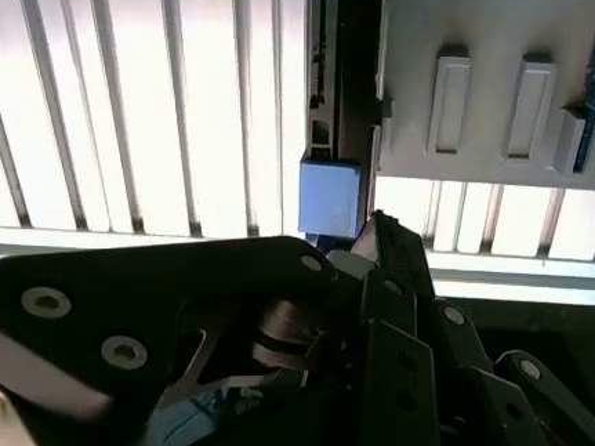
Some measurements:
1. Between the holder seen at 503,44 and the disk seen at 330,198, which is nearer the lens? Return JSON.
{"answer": "disk"}
